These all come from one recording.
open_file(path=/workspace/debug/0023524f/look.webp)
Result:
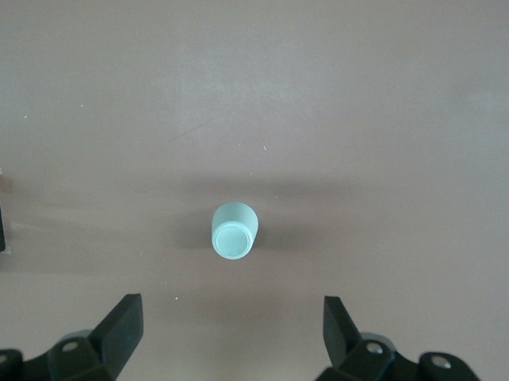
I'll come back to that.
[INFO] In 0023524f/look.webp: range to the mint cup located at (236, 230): 42cm
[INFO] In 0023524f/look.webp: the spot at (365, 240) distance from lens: 52cm
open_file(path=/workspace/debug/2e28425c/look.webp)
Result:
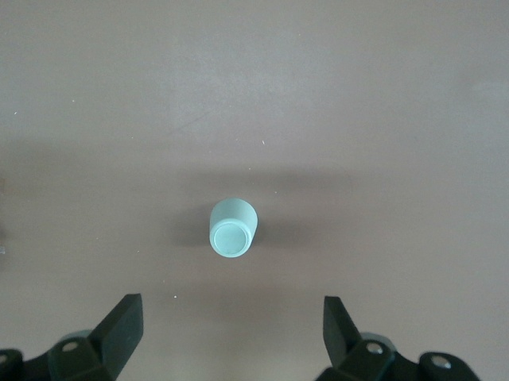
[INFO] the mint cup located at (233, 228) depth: 41cm
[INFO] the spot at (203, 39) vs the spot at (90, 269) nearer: the spot at (203, 39)
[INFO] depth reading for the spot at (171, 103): 46cm
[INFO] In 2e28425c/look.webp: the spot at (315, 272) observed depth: 52cm
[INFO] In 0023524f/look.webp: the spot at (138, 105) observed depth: 47cm
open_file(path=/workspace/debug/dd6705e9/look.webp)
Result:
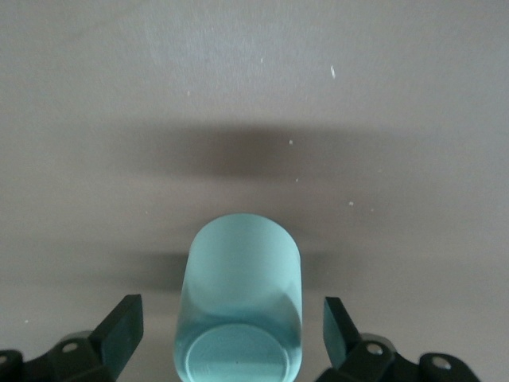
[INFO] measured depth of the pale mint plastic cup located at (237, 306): 12cm
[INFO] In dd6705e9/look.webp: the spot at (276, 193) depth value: 19cm
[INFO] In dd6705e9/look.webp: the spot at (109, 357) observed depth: 12cm
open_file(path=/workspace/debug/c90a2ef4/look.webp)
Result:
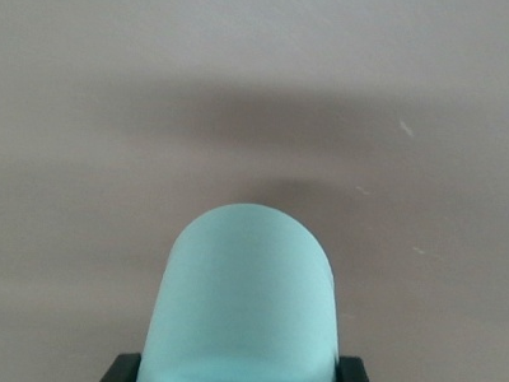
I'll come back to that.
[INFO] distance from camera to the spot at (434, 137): 30cm
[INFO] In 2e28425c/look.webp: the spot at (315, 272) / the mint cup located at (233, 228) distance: 19cm
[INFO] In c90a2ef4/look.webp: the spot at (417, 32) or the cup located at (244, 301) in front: the cup located at (244, 301)
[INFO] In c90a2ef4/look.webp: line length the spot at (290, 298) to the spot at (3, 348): 30cm
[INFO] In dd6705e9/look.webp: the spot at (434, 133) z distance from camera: 18cm
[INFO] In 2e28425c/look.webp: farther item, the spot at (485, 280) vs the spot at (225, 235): the spot at (485, 280)
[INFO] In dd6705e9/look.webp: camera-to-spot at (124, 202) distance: 20cm
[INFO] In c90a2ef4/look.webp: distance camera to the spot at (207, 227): 19cm
